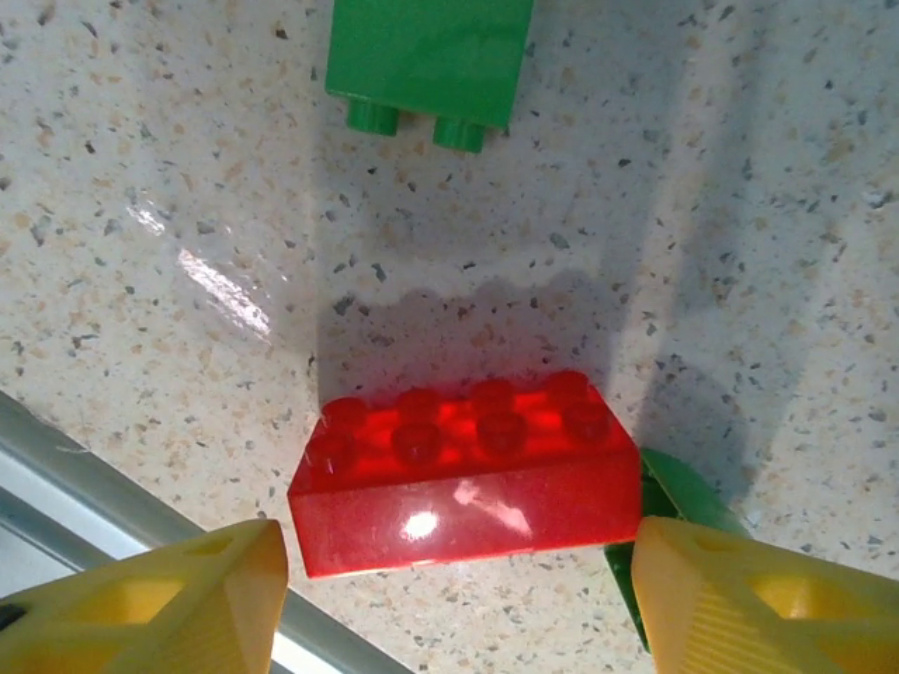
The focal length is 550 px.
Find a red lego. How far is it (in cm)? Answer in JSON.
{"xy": [471, 485], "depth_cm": 9.8}
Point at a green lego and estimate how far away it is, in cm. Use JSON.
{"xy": [429, 56], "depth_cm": 9.0}
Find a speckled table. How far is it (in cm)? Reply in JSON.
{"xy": [843, 211], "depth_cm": 11.5}
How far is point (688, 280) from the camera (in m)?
0.119
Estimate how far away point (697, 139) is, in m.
0.110
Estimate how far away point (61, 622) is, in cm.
6.0
